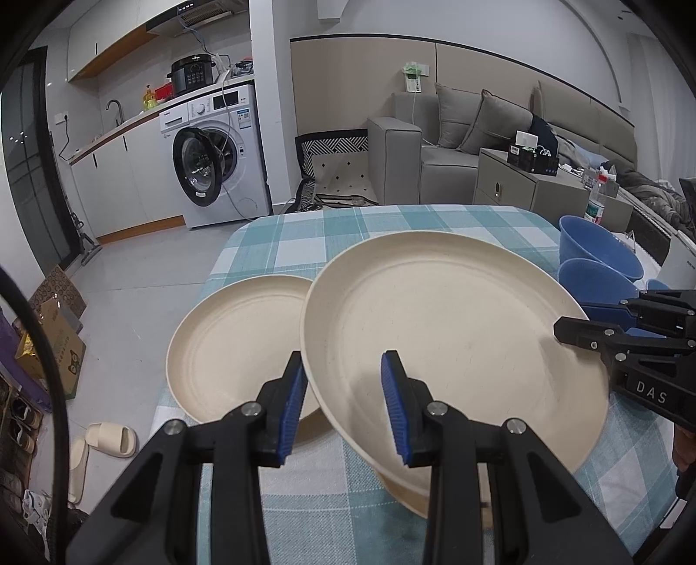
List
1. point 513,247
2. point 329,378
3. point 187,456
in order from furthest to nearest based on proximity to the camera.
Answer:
1. point 513,247
2. point 329,378
3. point 187,456

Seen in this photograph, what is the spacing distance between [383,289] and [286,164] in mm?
1459

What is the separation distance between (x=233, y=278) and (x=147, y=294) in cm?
110.2

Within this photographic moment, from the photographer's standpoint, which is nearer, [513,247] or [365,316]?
[365,316]

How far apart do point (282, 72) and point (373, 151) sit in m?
0.78

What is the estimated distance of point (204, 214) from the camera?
4.881 ft

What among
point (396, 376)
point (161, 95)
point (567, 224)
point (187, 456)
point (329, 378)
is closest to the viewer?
point (187, 456)

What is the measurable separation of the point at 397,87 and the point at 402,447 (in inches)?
82.23

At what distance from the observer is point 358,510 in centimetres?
14.3

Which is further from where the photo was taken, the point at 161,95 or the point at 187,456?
the point at 161,95

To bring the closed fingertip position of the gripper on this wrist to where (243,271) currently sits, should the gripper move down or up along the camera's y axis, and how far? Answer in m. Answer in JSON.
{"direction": "up", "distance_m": 0.060}

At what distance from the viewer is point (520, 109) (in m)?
1.10

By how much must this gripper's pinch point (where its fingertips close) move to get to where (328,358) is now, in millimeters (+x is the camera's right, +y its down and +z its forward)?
(-9, 1, 4)

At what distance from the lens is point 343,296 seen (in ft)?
0.55

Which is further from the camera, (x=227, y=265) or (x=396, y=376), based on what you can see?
(x=227, y=265)

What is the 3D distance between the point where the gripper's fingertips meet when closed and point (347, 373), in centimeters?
1.0

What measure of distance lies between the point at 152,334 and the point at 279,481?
3.394ft

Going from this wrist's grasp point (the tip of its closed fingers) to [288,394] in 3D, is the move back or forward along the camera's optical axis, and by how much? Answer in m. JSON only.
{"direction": "back", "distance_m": 0.044}

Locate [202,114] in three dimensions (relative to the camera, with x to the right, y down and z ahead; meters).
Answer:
(-0.796, -0.966, 1.086)

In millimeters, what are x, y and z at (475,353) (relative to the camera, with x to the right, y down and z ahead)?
(79, 40, 145)

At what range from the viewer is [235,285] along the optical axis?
12.08 inches

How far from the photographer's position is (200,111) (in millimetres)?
1073

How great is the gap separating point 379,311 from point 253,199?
60.30 inches

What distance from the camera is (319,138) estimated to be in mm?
1740

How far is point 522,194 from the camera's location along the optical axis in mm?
727

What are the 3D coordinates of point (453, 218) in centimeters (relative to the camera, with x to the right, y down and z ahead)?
(21.1, -13.8, 48.1)

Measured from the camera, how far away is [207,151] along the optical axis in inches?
41.96
